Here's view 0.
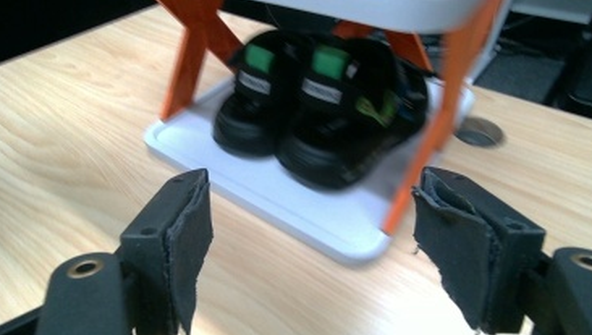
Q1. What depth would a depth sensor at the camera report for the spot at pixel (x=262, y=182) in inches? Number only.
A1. 11.3

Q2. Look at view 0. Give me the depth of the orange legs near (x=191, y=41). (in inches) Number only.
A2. 12.9

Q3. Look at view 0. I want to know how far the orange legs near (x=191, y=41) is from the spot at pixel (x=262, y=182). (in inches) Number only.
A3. 6.1

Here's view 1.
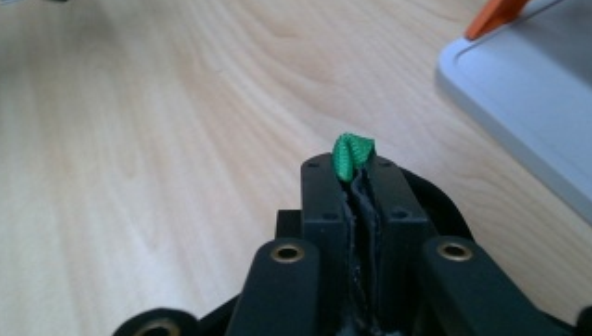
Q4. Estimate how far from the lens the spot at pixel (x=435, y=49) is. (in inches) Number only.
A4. 9.9

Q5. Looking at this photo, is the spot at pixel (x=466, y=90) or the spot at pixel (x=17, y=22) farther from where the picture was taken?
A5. spot at pixel (x=17, y=22)

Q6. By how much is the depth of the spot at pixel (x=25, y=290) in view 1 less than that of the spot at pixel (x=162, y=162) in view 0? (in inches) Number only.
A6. 4.6

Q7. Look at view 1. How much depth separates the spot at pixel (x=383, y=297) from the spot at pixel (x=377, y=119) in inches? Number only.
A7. 5.7

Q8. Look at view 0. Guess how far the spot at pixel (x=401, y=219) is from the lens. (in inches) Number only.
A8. 10.7

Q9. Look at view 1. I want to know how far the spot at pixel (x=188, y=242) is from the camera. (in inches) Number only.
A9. 8.0

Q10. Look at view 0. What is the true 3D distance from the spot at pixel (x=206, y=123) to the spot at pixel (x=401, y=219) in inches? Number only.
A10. 8.0

